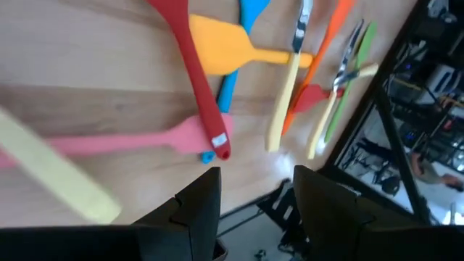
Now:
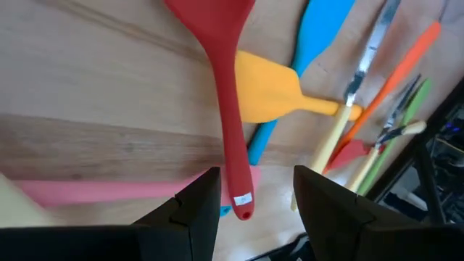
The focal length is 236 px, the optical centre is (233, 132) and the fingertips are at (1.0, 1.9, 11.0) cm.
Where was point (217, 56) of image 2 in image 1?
[176, 24]
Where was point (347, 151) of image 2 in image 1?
[306, 95]
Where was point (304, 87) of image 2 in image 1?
[254, 40]
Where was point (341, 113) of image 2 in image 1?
[291, 62]
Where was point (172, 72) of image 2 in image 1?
[140, 40]
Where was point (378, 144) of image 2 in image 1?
[336, 88]
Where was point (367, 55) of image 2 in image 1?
[305, 7]
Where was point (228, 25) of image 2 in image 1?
out of view
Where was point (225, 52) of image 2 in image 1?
[181, 21]
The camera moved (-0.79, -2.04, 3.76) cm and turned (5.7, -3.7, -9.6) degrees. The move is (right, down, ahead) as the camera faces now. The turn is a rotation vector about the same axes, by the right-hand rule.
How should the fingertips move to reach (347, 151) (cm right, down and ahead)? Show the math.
Match in image 1: (306, 95)
Lens distortion: small
Corrected for the turn = (306, 95) rotated by (-5.7, 3.7, 9.6) degrees = (326, 132)
Parallax in x = 326 - 347 = -21 px
Pixels from centre = 326 - 233 = 93 px
Depth = (focal length * move right - pixels from centre * move ahead) / parallax = (236 * (-0.79) - 93 * 3.76) / (-21) = (-186.44 - 349.68) / (-21) = -536.12 / (-21) = 25.5 cm
Right of the camera = (x - centre x) * depth / focal length = (347 - 233) * 25.5 / 236 = 12.3 cm
Down from the camera = (y - centre y) * depth / focal length = (151 - 132) * 25.5 / 236 = 2.1 cm
From the fingertips = (right, down, depth) - fingertips = (12.3, 2.1, 25.5) - (1.0, 1.9, 11.0) = (11.3, 0.2, 14.5) cm
Is that point where the fingertips would close? no
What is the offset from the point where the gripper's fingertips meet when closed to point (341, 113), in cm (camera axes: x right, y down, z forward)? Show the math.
Match in image 1: (291, 62)
Lens distortion: small
Corrected for the turn = (291, 62) rotated by (-5.7, 3.7, 9.6) degrees = (315, 97)
Parallax in x = 315 - 341 = -26 px
Pixels from centre = 315 - 233 = 82 px
Depth = (focal length * move right - pixels from centre * move ahead) / parallax = (236 * (-0.79) - 82 * 3.76) / (-26) = (-186.44 - 308.32) / (-26) = -494.76 / (-26) = 19.0 cm
Right of the camera = (x - centre x) * depth / focal length = (341 - 233) * 19.0 / 236 = 8.7 cm
Down from the camera = (y - centre y) * depth / focal length = (113 - 132) * 19.0 / 236 = -1.5 cm
From the fingertips = (right, down, depth) - fingertips = (8.7, -1.5, 19.0) - (1.0, 1.9, 11.0) = (7.7, -3.4, 8.0) cm
Is that point where the fingertips would close? no
